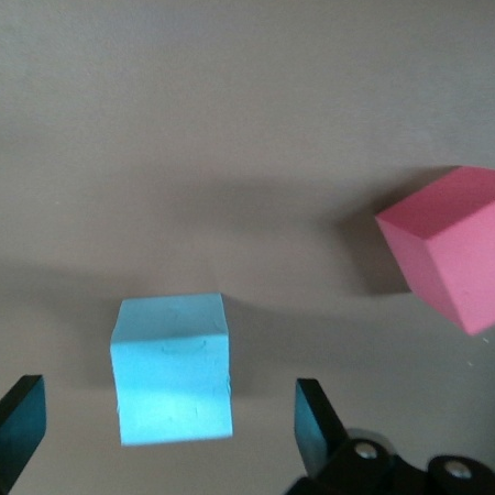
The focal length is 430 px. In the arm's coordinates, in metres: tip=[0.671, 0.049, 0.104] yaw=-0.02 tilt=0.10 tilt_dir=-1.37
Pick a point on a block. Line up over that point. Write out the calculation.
Block: pixel (168, 340)
Where the gripper would land: (177, 313)
Gap right in the image ≈ -0.004 m
Gap up in the image ≈ -0.005 m
Image right, in the arm's axes = (cos(yaw), sin(yaw)) = (cos(-0.02), sin(-0.02)) = (1.000, -0.020)
Image up, in the arm's axes = (-sin(yaw), cos(yaw)) = (0.020, 1.000)
Move = gap right · image right + gap up · image up = -0.004 · (1.000, -0.020) + (-0.005) · (0.020, 1.000) = (-0.004, -0.005) m
Goal = tip + move = (0.671, 0.049) + (-0.004, -0.005) = (0.667, 0.044) m
Length of the move = √((-0.004)² + (-0.005)²) = 0.006 m
Already lined up (within 0.02 m)? 0.006 < 0.02, so yes
